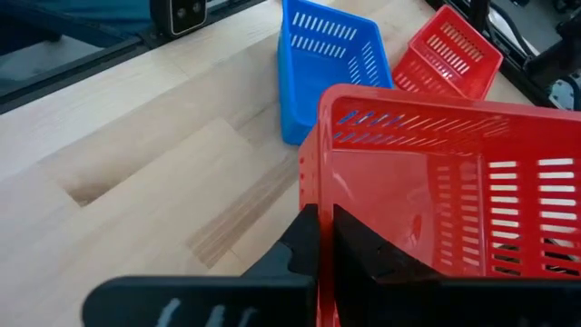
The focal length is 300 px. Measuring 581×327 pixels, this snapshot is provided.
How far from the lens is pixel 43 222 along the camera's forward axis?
0.622ft

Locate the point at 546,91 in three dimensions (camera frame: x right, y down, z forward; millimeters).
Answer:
(426, -125, 490)

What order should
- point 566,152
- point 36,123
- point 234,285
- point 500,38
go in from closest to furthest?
point 234,285
point 566,152
point 36,123
point 500,38

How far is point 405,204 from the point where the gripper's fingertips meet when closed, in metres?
0.093

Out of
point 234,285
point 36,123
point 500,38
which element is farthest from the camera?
point 500,38

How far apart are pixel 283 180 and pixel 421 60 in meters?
0.214

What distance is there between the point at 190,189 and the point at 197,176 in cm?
1.2

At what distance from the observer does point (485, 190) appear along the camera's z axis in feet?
0.624

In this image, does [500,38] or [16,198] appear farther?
[500,38]

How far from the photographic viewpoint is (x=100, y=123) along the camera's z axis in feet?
0.751

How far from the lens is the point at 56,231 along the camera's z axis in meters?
0.191

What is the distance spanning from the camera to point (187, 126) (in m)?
0.254

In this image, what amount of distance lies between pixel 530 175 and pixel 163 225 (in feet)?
0.795

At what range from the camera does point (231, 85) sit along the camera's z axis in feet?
0.950

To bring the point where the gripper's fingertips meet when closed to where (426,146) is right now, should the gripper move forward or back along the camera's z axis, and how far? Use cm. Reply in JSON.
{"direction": "forward", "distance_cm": 6.2}

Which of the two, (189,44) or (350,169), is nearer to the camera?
(350,169)

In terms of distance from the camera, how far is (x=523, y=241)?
0.173 m

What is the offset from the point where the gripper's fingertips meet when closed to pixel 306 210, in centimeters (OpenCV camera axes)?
(-0.6, -0.4, -1.1)

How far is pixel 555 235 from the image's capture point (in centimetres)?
16.0

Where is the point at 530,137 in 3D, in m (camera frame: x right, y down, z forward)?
(0.121, -0.014, 0.148)

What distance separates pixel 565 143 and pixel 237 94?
245 millimetres

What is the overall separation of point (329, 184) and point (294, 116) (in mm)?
146

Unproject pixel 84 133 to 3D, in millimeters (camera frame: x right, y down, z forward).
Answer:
(-158, -25, 222)

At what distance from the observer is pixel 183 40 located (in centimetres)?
29.1

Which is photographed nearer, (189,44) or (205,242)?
(205,242)

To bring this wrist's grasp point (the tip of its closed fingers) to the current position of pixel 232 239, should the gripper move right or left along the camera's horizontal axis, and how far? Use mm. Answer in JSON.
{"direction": "left", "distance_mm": 57}

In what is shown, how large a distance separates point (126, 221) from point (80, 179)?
0.045 metres
